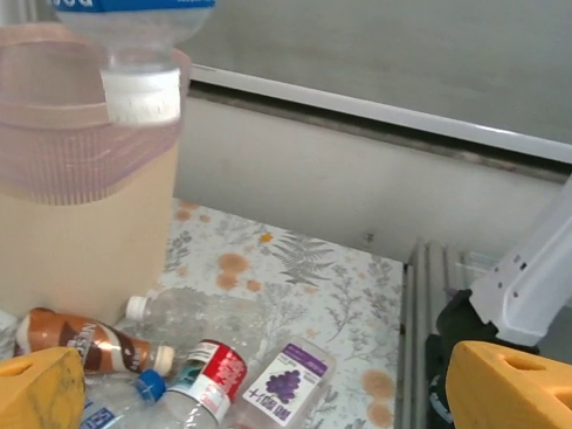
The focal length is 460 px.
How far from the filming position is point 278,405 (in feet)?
1.525

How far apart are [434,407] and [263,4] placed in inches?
24.12

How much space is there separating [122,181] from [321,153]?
47.4 cm

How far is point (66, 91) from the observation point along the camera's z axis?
60.0 cm

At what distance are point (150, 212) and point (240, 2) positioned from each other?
39.6cm

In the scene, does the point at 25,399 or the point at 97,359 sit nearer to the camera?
the point at 25,399

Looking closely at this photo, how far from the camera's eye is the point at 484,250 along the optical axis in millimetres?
859

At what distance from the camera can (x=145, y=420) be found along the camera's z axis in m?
0.451

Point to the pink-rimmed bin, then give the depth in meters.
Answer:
[49, 179], 0.399 meters

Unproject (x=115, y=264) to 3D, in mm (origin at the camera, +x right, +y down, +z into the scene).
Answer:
(-190, 56, 501)

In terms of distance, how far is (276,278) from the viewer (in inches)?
26.85

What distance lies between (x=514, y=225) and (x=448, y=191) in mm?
124

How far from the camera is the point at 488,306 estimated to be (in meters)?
0.446

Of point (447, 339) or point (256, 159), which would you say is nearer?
point (447, 339)

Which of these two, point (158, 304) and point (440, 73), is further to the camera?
point (440, 73)

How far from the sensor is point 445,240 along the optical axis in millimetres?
876

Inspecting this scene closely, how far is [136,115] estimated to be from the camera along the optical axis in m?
0.181

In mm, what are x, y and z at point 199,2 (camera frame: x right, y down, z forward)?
(-31, -76, 160)
